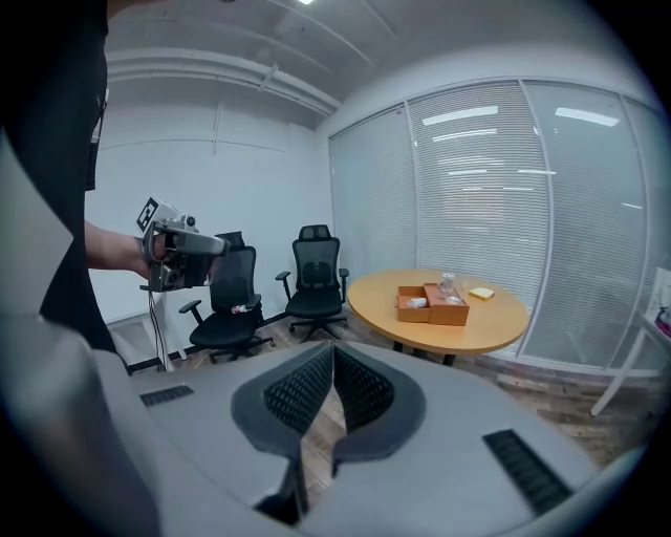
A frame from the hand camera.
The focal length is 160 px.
farther of pixel (220, 308) and pixel (271, 288): Pixel (271, 288).
pixel (282, 180) observed depth: 1.8 m.
depth of pixel (278, 312): 2.0 m.
depth to pixel (401, 141): 1.3 m.
pixel (349, 326) camera range: 1.8 m.
pixel (442, 164) camera range: 1.1 m.
direct distance pixel (271, 288)–pixel (282, 180): 1.4 m.
